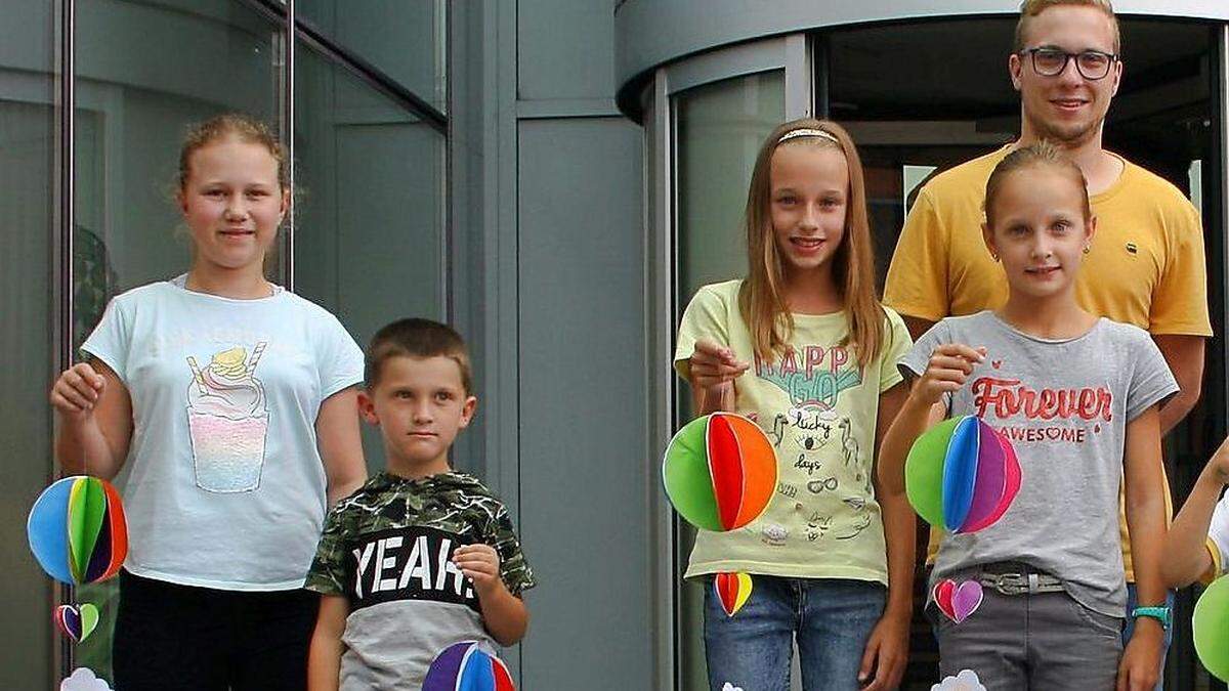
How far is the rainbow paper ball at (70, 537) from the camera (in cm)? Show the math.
Endpoints: (77, 475), (77, 585)
Actual span ≈ 19.9 cm
Span in the image = 585 - 475 = 110 px
Focal length ≈ 1940 px
Distance = focal length * actual span / span in the image = 1940 * 19.9 / 110 = 351.0 cm
